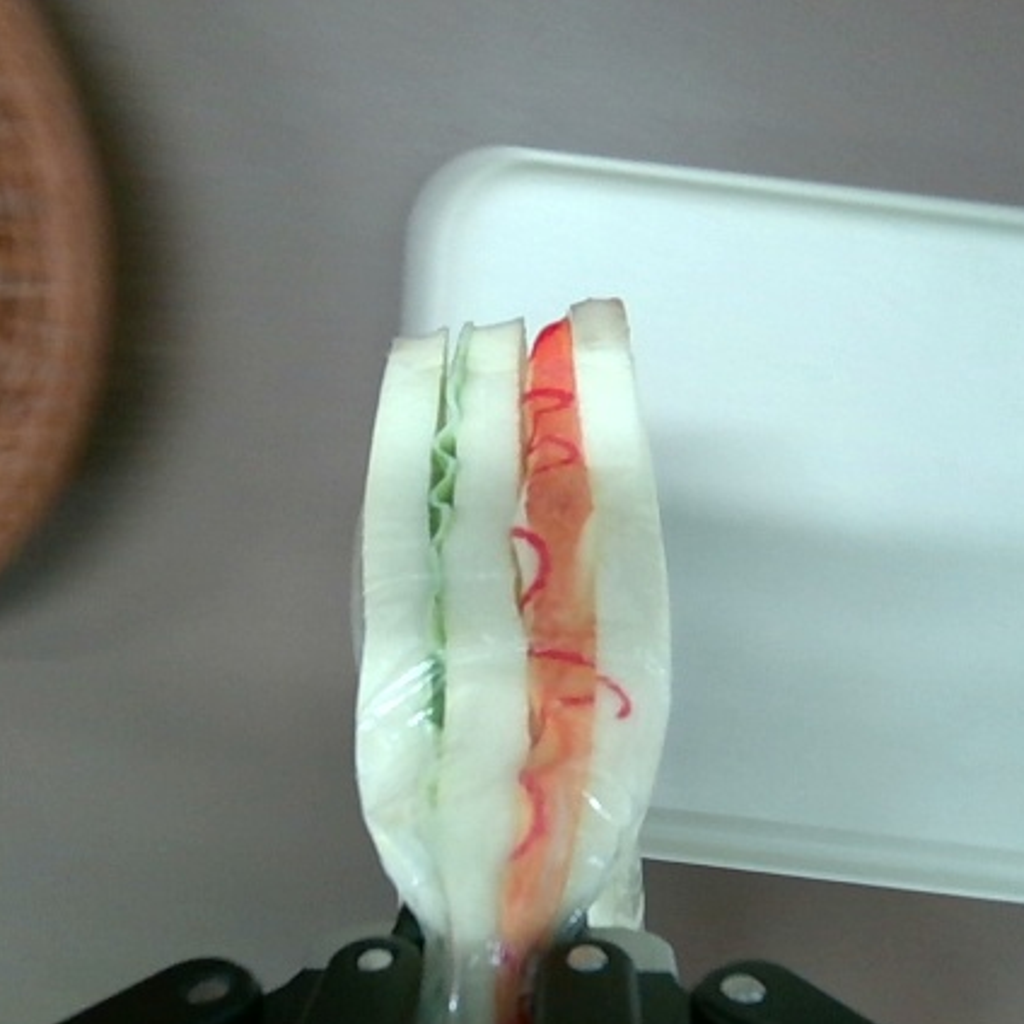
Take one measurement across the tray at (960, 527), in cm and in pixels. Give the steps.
True span ≈ 27.3 cm
Edge pixels: (830, 881), (912, 197)
Apparent span = √((912 - 830)² + (881 - 197)²) = 689 px
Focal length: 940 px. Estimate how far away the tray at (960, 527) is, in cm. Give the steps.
Distance from the camera = focal length × true span / apparent span = 940 × 27.3 / 689 = 37.2 cm
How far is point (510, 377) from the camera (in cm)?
17.8
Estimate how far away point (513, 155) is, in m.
0.324
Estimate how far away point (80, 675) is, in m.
0.389
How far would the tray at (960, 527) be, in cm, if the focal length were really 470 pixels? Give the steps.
Distance from the camera = focal length × true span / apparent span = 470 × 27.3 / 689 = 18.6 cm
